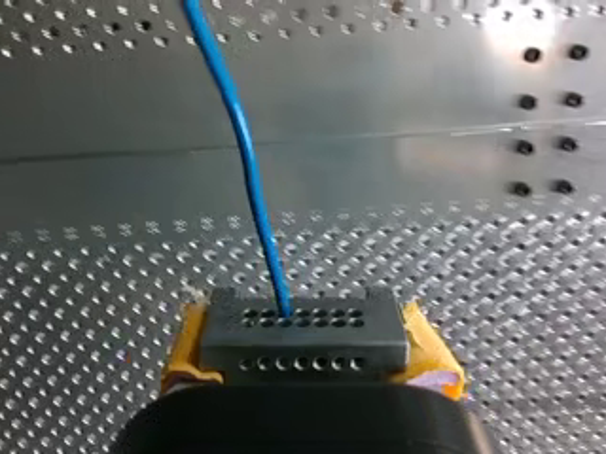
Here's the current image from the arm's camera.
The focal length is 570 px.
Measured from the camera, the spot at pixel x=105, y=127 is 38.7 centimetres away.
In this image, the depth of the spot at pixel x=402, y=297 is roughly 44.0 centimetres.
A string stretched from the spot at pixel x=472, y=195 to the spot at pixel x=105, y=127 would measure 26.1 centimetres.
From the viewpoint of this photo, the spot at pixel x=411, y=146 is 39.8 centimetres away.
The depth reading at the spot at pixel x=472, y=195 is 41.2 centimetres.
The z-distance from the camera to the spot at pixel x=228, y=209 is 41.1 centimetres.
